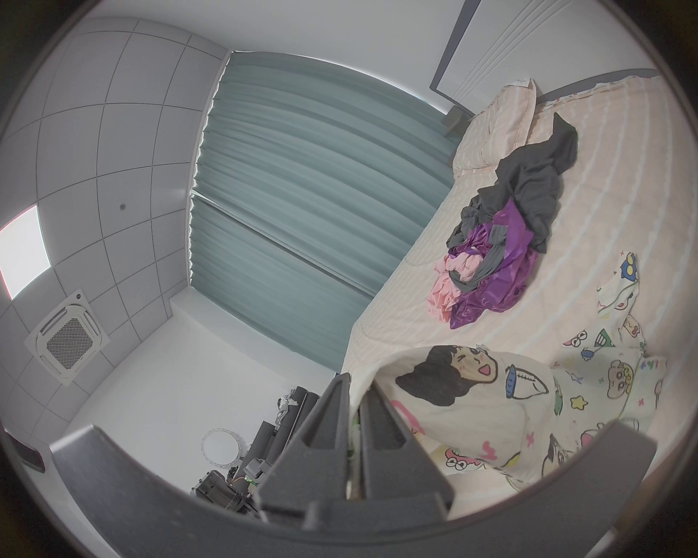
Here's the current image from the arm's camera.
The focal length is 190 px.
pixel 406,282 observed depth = 107.6 centimeters
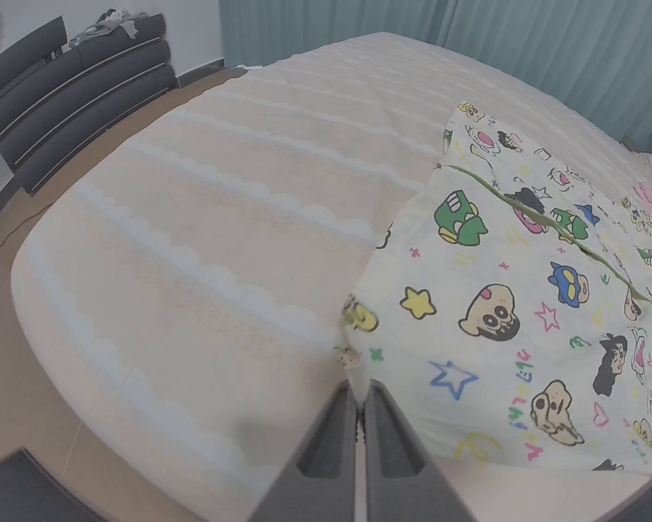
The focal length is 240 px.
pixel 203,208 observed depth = 17.8 centimeters
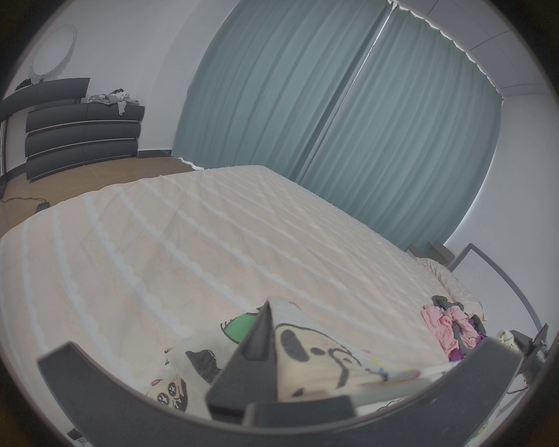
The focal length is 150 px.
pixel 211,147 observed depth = 146.2 centimeters
